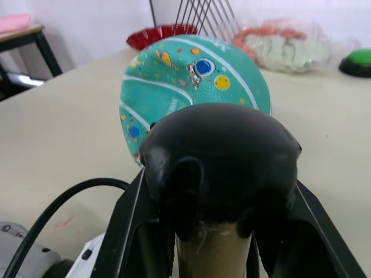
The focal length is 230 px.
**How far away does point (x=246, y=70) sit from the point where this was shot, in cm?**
21.0cm.

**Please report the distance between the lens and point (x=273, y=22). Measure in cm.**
55.0cm.

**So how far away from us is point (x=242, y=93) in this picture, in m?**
0.198m.

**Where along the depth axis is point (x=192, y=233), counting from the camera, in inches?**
2.6in.

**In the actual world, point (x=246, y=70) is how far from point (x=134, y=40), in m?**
0.653m.

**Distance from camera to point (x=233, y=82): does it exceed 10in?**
Nope.

